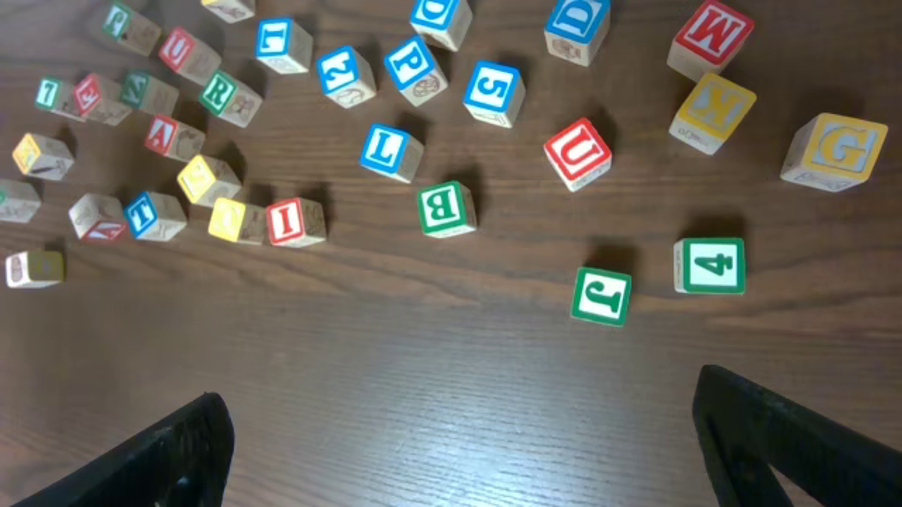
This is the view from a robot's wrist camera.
How far must you still advance to be level with the yellow-topped cube at x=715, y=107, in centimeters?
~19.1 cm
How far must you still advance to be level with the white blue-L cube at x=392, y=149, in centimeters?
~24.0 cm
How far must you still advance to be level with the blue-lettered cube at x=578, y=26, in centimeters?
~23.8 cm
Does the direction the gripper faces take it within 1.8 cm of the white blue-L cube at x=392, y=149? Reply YES or NO.
NO
In this camera frame, is the yellow-topped cube at x=715, y=107 above or below where the gripper is pointing, i.e. should it move up or down?
Up
Quick one: lateral offset from the jaws to the blue-lettered cube at x=578, y=26, in centimeters?
7.9 cm right
